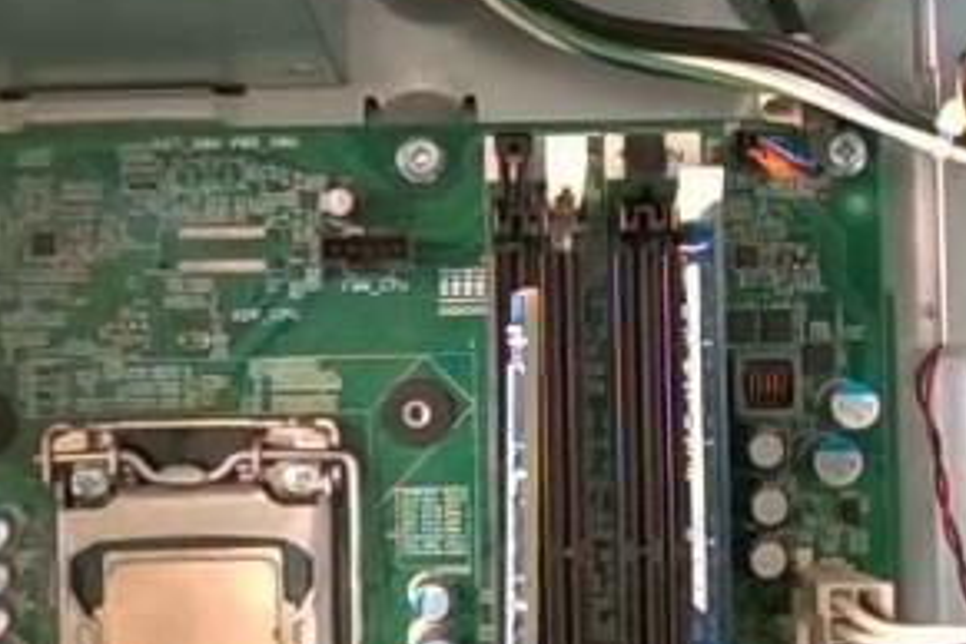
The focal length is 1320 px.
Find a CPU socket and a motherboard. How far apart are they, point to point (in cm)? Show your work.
CPU socket: pixel (207, 536), depth ≈ 22.3 cm
Motherboard: pixel (54, 552), depth ≈ 22.5 cm
Difference across the image ≈ 2.7 cm
Depth difference = 22.5 - 22.3 = 0.2 cm
Distance = sqrt(difference across the image^2 + depth difference^2) = sqrt(2.7^2 + 0.2^2) = 2.7 cm
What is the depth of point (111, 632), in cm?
22.2
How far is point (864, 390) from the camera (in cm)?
22.1
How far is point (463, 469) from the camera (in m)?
0.228
